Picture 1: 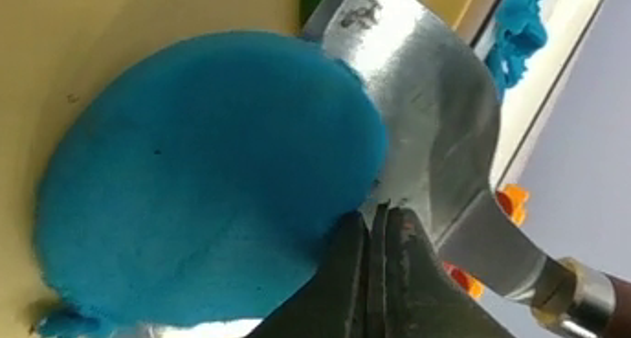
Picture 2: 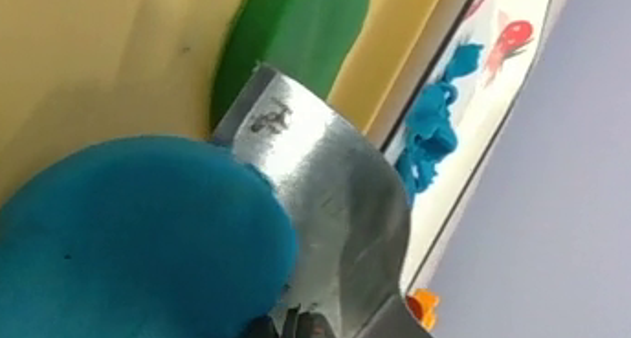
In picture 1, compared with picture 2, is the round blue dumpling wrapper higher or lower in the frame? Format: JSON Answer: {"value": "higher"}
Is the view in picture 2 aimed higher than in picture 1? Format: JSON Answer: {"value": "yes"}
